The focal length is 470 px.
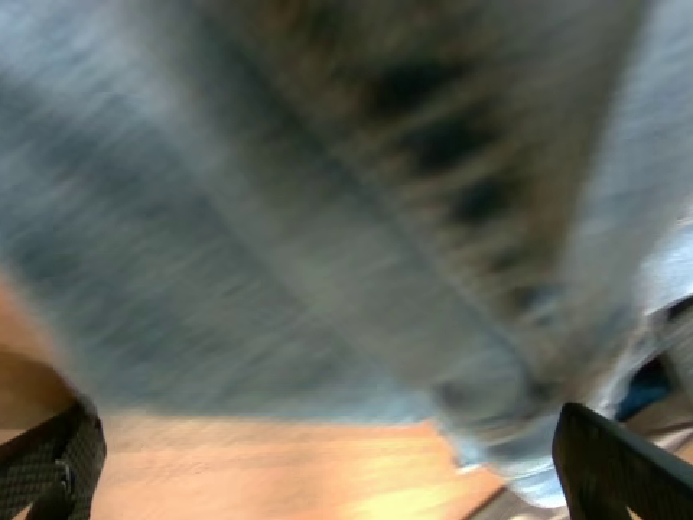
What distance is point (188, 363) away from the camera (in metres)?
0.099

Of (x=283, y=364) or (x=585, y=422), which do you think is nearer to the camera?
(x=585, y=422)

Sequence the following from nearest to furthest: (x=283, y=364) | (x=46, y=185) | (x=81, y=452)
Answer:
1. (x=46, y=185)
2. (x=81, y=452)
3. (x=283, y=364)

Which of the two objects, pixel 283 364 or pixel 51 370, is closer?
pixel 51 370

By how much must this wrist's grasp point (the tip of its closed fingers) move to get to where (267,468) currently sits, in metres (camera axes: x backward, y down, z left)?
(-0.054, 0.033, 0.021)

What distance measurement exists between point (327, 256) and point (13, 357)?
58mm

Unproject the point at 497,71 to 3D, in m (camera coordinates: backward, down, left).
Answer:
(-0.083, -0.033, -0.027)

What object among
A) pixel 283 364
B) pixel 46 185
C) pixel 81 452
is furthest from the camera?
pixel 283 364

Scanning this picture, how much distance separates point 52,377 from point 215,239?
4.0cm

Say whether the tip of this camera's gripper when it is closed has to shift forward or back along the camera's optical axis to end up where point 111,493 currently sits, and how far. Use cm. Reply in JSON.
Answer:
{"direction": "forward", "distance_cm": 1.9}

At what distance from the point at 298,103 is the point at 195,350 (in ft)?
0.182

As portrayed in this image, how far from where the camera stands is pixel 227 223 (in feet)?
0.265

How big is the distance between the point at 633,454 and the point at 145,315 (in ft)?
0.277

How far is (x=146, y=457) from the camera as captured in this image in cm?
11.2

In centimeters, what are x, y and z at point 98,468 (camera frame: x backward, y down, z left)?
(-9.2, 4.2, 5.0)

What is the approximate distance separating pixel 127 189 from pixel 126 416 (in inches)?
2.20

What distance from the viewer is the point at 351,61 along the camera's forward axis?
0.238ft

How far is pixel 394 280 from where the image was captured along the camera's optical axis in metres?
0.108

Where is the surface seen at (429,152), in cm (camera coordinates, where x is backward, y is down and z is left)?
(-9.0, -2.0, -1.6)

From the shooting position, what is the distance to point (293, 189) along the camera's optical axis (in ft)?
0.272

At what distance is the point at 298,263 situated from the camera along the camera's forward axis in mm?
95

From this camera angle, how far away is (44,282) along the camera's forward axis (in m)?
0.071

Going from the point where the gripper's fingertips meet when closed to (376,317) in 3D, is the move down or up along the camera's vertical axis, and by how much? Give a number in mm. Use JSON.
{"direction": "up", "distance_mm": 20}

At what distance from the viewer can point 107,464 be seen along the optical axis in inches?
4.18

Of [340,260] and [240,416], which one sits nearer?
[340,260]

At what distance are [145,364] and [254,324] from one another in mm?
23

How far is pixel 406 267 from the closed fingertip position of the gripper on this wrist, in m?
0.038
